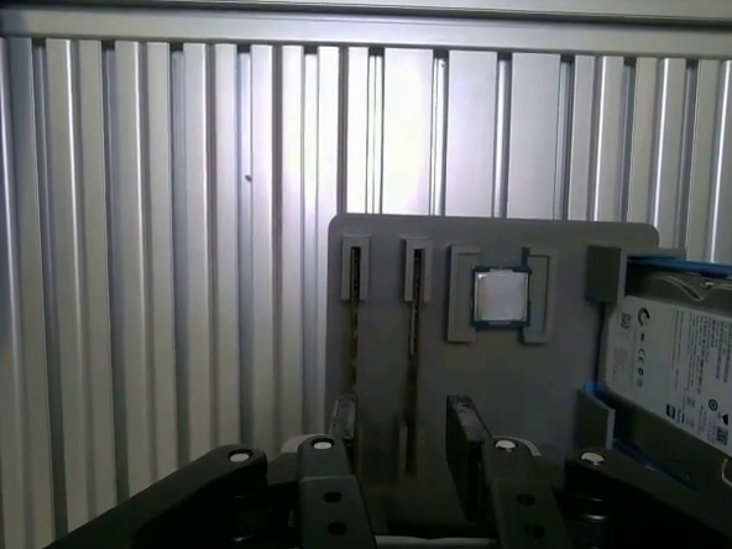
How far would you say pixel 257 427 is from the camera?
31.1 cm

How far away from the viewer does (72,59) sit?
0.942 ft

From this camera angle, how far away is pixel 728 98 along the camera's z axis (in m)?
0.303

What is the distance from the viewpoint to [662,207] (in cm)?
30.7

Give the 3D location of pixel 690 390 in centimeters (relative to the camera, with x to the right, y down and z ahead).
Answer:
(15.2, 5.4, 22.6)

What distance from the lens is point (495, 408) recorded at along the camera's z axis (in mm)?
307

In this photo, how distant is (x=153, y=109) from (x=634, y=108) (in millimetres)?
294

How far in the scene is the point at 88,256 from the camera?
298 millimetres

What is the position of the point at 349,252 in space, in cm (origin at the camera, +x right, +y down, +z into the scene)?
(-0.9, -1.2, 27.6)

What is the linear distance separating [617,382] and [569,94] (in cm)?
17.7

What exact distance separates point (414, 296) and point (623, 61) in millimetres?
195

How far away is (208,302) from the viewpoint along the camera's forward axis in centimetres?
30.3

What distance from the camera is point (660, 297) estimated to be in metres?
0.247

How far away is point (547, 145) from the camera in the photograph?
0.987 ft

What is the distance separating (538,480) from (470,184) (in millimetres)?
229

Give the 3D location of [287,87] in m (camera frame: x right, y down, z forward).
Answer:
(-0.047, -0.112, 0.293)

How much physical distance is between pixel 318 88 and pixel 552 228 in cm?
16.5

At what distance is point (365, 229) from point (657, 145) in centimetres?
19.2
